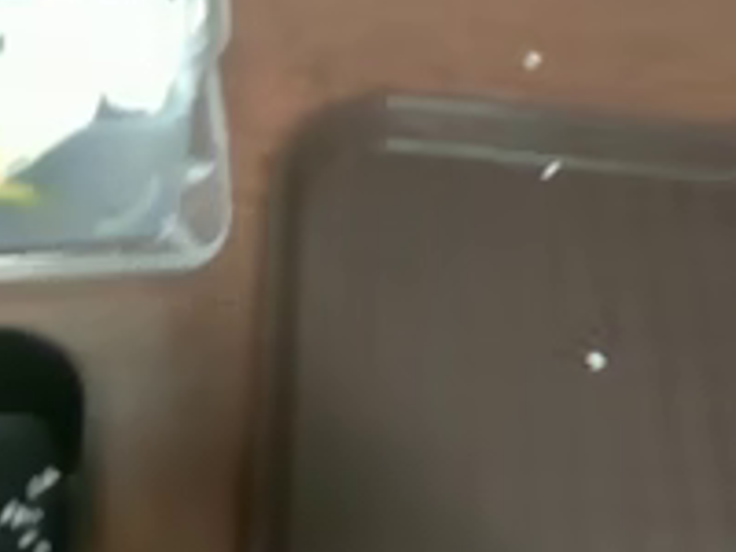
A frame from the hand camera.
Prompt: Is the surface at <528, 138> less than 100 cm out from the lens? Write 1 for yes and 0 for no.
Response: 1

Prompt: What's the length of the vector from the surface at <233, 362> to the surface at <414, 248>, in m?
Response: 0.082

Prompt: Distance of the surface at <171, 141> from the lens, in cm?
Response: 38.6

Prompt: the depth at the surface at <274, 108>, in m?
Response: 0.474

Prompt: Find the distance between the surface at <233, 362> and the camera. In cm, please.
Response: 40.7

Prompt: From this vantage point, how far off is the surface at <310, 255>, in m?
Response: 0.435

